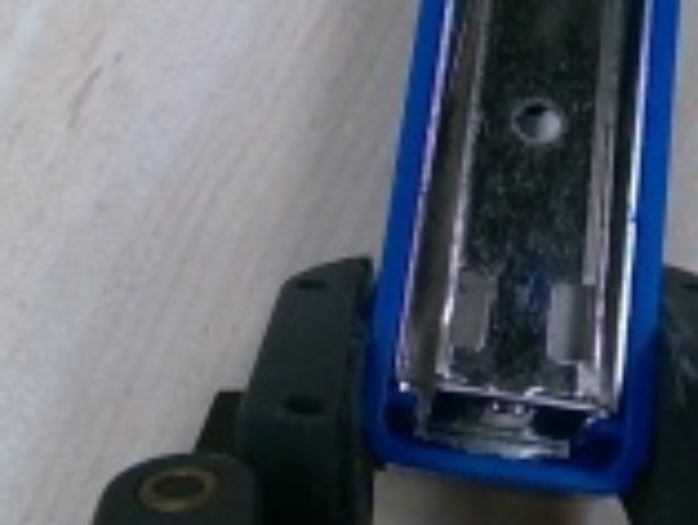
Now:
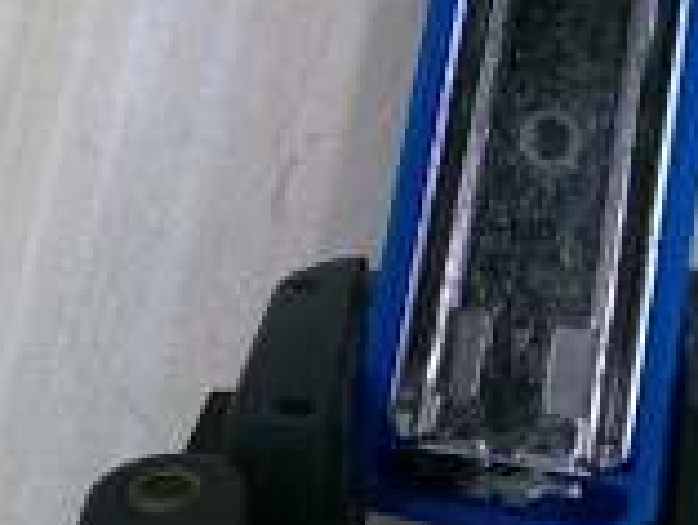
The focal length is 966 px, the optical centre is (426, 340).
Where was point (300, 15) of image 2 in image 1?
out of view
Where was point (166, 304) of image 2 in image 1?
out of view
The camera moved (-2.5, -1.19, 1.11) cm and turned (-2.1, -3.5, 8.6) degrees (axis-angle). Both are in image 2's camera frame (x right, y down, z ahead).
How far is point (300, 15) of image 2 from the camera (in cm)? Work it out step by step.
Same point in image 1: out of view, so can't triangulate
Depth ≈ 12.1 cm
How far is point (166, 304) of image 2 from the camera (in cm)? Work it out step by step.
Same point in image 1: out of view, so can't triangulate
Depth ≈ 11.6 cm
